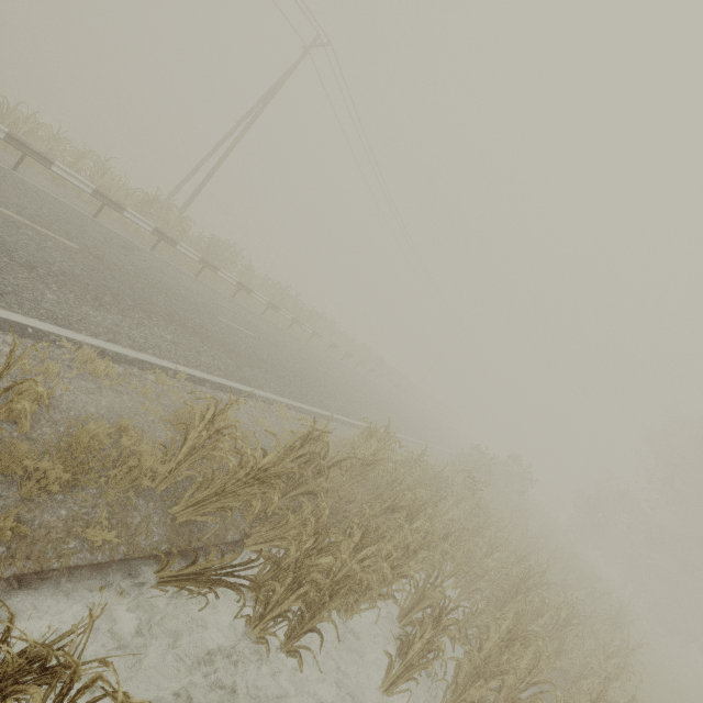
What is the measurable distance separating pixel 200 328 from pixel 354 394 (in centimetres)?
934

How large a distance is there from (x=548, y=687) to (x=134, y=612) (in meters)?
10.2

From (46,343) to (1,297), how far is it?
122 inches

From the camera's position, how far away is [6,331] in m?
4.84

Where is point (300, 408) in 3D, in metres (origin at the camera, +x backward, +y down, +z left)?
(-10.67, 1.72, 1.55)

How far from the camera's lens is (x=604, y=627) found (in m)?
11.7

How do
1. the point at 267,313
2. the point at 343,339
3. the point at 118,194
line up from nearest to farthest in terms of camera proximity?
the point at 118,194
the point at 267,313
the point at 343,339

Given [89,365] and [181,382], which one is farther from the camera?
[181,382]

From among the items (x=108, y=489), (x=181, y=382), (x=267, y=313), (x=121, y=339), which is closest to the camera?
(x=108, y=489)

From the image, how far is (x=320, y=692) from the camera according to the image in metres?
4.49

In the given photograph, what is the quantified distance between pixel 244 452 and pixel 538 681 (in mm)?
5832

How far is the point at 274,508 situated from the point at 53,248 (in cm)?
736

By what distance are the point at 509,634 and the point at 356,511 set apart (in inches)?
126

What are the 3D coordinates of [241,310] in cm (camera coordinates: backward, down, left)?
(-1474, -173, 463)

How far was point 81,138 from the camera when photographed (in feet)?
83.0

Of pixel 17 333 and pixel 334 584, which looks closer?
pixel 334 584

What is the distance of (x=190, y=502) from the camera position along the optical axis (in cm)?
436

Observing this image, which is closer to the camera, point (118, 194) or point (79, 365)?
point (79, 365)

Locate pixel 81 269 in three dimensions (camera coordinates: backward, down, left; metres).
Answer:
(-7.34, -1.71, 5.63)

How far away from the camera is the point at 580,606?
13.5 metres

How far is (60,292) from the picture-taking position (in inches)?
244

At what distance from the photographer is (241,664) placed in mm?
4141
